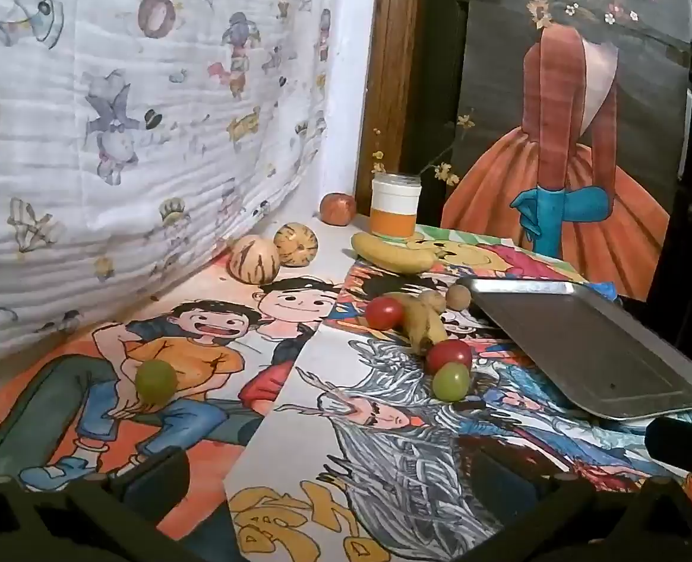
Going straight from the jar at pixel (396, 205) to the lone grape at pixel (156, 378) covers 55.5 centimetres.
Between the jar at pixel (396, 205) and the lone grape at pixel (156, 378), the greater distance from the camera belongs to the jar.
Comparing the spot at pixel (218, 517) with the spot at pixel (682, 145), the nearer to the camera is the spot at pixel (218, 517).
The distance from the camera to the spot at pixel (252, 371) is 27.8 centimetres.
